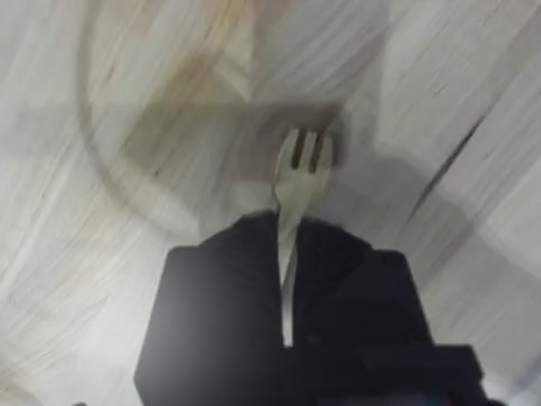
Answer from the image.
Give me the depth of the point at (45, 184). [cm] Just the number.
20.4
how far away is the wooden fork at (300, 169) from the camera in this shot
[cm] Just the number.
20.3
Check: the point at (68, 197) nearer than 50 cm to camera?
yes
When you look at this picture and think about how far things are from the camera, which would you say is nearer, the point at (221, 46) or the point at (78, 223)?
point at (221, 46)
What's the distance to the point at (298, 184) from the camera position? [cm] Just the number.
20.3
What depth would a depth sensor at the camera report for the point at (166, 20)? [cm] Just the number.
17.8
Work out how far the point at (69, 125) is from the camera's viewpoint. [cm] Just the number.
19.4
